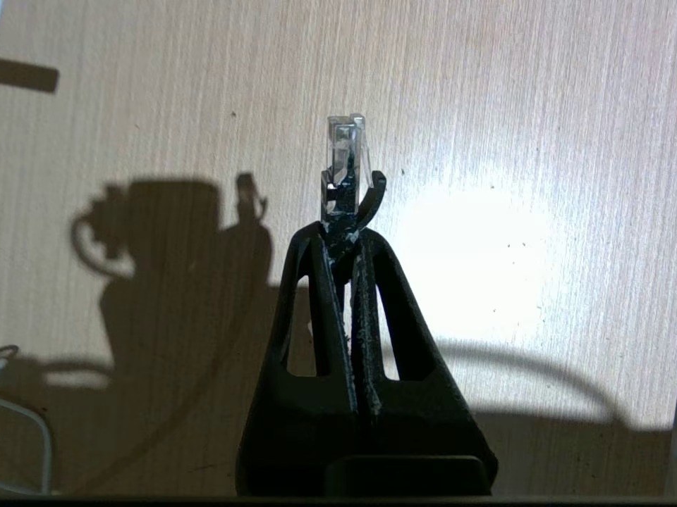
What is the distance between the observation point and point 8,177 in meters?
0.248

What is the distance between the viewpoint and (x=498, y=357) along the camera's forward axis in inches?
10.20

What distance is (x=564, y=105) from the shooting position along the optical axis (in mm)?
257

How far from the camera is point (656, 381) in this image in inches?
10.21

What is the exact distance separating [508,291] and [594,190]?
0.071 metres

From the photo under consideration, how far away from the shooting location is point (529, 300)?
0.258 meters

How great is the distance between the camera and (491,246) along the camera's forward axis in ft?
0.845

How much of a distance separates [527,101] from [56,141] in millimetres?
264

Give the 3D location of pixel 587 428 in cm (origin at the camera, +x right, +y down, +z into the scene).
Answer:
(13.5, 9.6, 25.9)

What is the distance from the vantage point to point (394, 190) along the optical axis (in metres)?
0.256

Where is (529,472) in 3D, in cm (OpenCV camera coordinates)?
(10.5, 12.2, 26.0)

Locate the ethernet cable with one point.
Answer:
(345,151)

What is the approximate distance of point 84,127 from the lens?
249 mm

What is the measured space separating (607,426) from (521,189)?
13.7cm

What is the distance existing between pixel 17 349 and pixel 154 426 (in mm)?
96
